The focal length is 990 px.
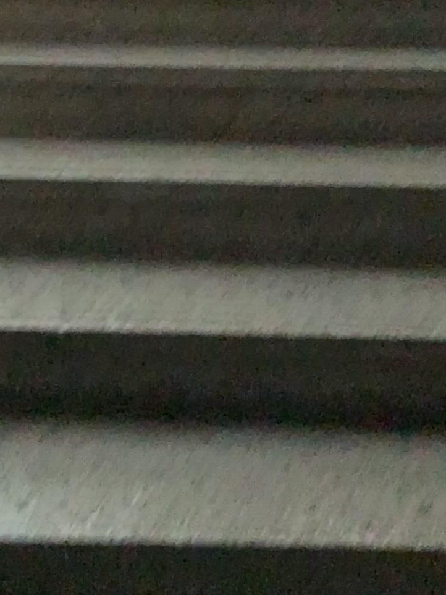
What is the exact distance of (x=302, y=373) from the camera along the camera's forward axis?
156 cm

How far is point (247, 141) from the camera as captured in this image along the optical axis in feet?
6.62

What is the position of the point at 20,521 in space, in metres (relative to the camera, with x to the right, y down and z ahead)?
(-0.27, 0.29, 1.31)

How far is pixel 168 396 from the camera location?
5.13 feet

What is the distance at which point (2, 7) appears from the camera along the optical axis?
7.35 ft

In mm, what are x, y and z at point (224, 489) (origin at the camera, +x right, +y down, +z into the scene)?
(1, 270, 1423)

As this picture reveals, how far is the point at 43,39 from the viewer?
2.25 metres

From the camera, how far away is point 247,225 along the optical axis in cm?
177

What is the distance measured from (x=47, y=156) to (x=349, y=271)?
623mm

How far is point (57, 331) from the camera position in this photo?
5.05 feet

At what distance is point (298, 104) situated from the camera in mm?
2075

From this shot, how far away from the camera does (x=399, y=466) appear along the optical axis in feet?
4.97

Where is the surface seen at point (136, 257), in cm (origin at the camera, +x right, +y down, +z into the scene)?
(-16, -7, 177)
